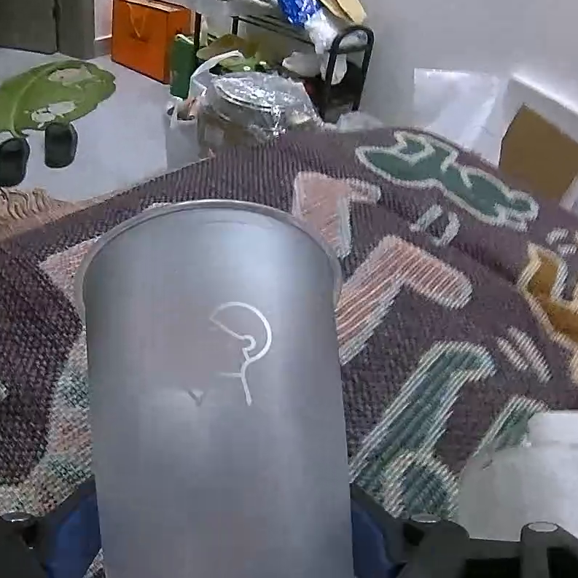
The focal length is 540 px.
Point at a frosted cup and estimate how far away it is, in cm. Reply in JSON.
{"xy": [216, 406], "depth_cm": 10.9}
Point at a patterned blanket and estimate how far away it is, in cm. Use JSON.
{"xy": [538, 334], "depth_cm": 24.8}
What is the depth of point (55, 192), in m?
1.54
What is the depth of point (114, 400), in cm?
11.4
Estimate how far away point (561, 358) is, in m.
0.24
